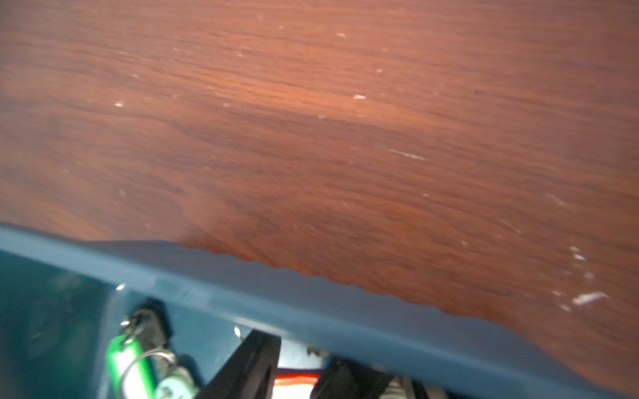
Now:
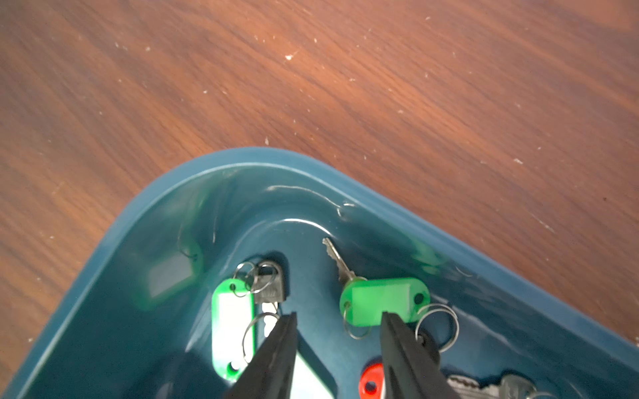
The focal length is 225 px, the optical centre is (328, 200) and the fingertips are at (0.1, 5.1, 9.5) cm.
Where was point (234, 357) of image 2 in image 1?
out of view
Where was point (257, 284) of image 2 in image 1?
[132, 334]
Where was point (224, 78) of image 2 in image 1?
[76, 151]
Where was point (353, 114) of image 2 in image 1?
[185, 129]
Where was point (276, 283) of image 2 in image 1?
[151, 328]
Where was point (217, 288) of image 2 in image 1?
[109, 347]
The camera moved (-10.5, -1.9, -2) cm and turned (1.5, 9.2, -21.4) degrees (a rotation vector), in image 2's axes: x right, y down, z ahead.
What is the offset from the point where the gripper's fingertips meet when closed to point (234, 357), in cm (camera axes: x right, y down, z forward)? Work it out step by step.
Match in image 1: out of view, so can't triangulate
Depth ≈ 11.9 cm
Right of the camera ≈ -5.0 cm
Down from the camera ≈ 7.8 cm
From the fingertips = (right, down, depth) − fingertips = (-5.0, 7.8, 11.9) − (0.1, 5.1, 9.5) = (-5.1, 2.7, 2.4) cm
Would closing now pinch that exact spot? no
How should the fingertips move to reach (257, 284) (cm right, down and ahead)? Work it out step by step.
Match in image 1: (132, 334)
Lens distortion: small
Without the rotation = (132, 334) rotated by (-1.5, -9.2, 21.4) degrees = (6, 263)
Shift in x = 6 − 257 = -251 px
Pixels from centre = 6 − 328 = -322 px
Depth = (focal length × move right − pixels from centre × move ahead) ÷ shift = (225 × (-10.5) − (-322) × (-2)) ÷ (-251) = (-2362.5 − 644) ÷ (-251) = -3006.5 ÷ (-251) = 12.0 cm
Right of the camera ≈ -3.8 cm
Down from the camera ≈ 4.2 cm
From the fingertips = (right, down, depth) − fingertips = (-3.8, 4.2, 12.0) − (0.1, 5.1, 9.5) = (-3.9, -0.9, 2.5) cm
Would closing now pinch that exact spot? no
